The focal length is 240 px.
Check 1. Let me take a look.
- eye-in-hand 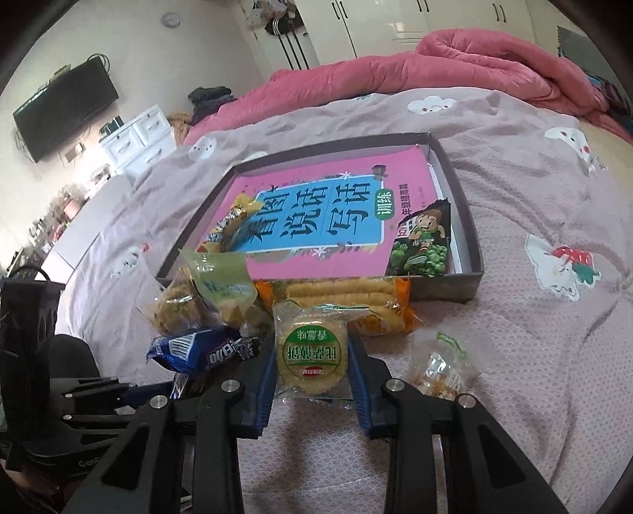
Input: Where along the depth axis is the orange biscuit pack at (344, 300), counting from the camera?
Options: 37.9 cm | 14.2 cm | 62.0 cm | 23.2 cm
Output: 14.2 cm
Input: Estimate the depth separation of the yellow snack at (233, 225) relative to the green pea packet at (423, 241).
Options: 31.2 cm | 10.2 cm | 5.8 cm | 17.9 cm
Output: 10.2 cm
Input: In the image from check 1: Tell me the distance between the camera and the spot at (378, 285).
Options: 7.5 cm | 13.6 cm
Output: 13.6 cm
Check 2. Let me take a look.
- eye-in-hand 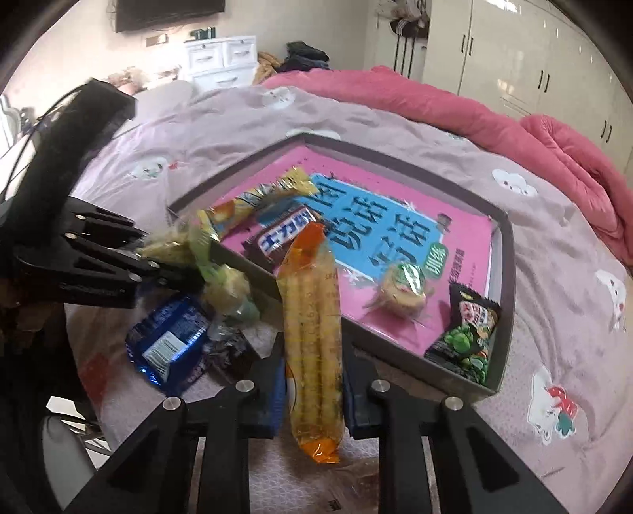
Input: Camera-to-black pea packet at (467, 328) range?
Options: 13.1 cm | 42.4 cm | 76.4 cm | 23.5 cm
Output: 13.1 cm
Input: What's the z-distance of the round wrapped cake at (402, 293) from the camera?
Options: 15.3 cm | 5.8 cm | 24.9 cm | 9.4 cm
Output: 15.3 cm
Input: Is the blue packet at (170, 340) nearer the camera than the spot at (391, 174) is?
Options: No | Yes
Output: Yes
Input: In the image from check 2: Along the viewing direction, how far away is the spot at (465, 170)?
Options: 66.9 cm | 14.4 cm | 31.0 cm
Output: 31.0 cm
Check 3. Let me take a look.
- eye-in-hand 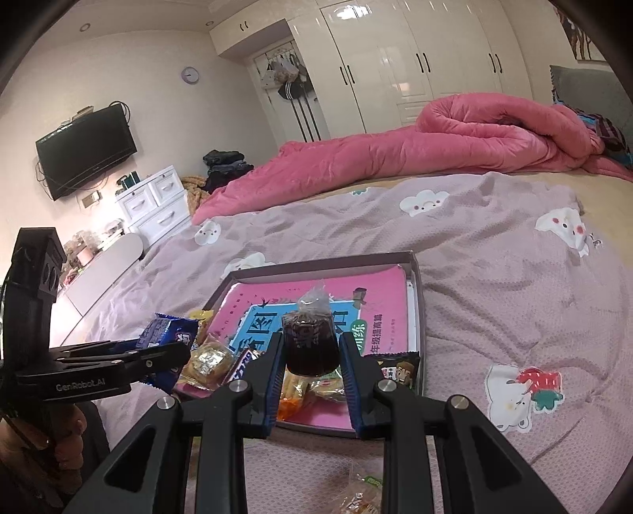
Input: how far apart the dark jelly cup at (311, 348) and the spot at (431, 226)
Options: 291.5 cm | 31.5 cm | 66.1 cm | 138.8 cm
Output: 31.5 cm
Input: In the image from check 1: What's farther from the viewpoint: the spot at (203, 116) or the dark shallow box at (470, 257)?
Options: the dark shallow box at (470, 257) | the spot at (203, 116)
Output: the spot at (203, 116)
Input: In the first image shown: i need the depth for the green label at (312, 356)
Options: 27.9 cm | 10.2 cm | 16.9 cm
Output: 10.2 cm
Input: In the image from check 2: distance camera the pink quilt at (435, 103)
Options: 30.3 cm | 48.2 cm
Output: 48.2 cm
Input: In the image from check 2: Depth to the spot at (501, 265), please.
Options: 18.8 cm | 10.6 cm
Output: 18.8 cm
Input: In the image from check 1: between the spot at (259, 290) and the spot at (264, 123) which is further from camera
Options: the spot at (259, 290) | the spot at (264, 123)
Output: the spot at (264, 123)
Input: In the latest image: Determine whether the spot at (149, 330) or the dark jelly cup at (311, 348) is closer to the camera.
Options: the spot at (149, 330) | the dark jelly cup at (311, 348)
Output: the dark jelly cup at (311, 348)
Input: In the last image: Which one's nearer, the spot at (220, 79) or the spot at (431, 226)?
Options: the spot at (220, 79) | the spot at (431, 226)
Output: the spot at (431, 226)
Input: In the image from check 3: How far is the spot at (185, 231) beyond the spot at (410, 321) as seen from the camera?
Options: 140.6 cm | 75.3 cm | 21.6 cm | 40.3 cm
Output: 40.3 cm
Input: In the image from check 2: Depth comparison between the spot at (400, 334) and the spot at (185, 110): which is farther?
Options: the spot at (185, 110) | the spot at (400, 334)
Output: the spot at (185, 110)
